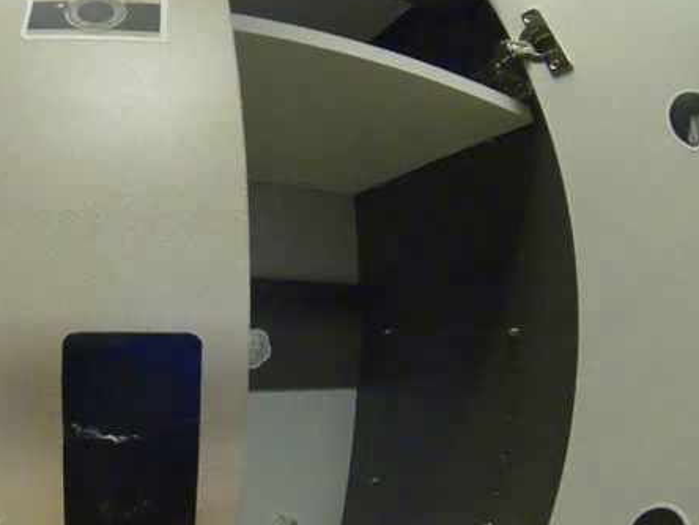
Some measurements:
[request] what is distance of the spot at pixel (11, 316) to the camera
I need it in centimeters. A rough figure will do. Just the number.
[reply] 11
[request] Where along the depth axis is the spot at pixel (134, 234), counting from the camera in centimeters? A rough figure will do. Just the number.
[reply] 13
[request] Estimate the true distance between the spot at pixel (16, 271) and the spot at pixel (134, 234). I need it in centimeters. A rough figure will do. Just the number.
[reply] 4
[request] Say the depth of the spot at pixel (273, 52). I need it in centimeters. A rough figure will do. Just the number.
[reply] 21
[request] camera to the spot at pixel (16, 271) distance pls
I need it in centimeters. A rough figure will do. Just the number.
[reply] 12
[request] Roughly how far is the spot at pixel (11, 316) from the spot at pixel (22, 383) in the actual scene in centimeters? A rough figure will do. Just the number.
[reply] 2
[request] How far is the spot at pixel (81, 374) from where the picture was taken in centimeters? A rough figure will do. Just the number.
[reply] 9
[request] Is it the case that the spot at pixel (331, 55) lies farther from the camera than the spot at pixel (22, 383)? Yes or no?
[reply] Yes
